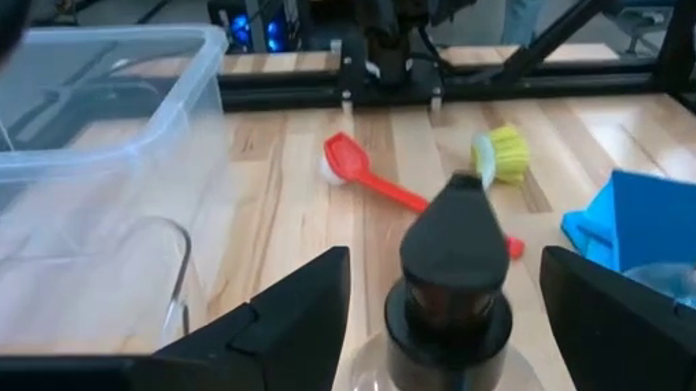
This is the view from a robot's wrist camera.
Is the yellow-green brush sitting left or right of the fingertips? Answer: right
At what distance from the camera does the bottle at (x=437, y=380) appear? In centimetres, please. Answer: 9.0 centimeters
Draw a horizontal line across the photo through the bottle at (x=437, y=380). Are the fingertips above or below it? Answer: above
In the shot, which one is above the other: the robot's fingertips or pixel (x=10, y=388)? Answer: the robot's fingertips
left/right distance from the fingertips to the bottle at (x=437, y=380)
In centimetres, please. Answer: left: 0.4 centimeters
